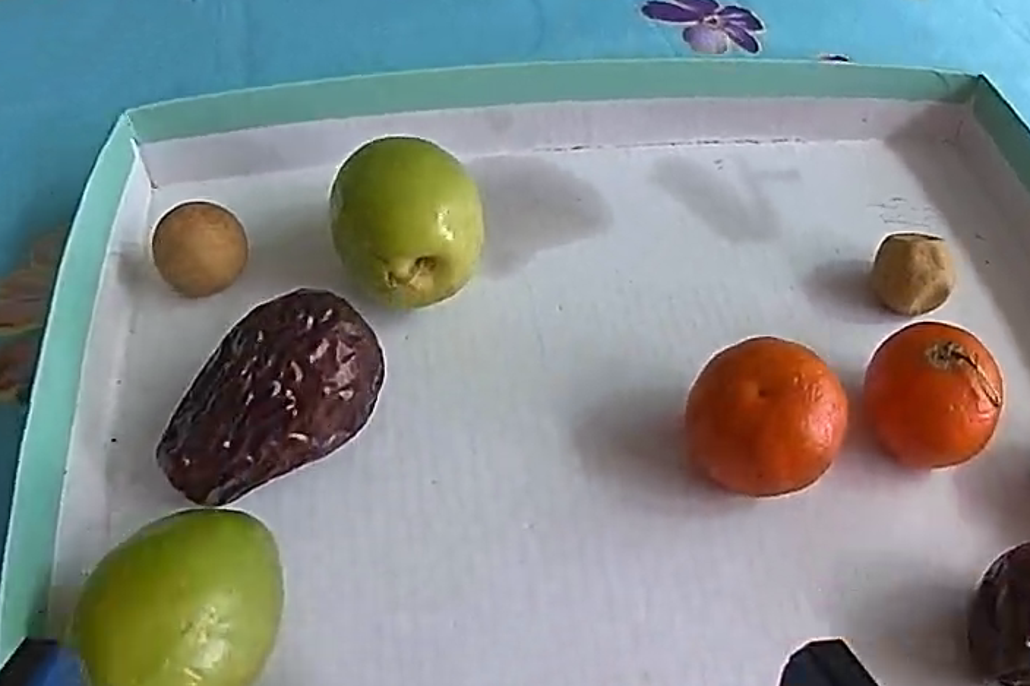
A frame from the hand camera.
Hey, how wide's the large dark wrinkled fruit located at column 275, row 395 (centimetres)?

roughly 3.4 centimetres

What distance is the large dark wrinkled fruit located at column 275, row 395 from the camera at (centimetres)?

roughly 18.9 centimetres

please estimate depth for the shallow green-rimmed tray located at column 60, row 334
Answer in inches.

roughly 8.1 inches

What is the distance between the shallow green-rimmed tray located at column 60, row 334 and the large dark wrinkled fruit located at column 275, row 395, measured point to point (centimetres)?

roughly 6.2 centimetres

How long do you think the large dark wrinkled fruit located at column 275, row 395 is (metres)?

roughly 0.056 metres

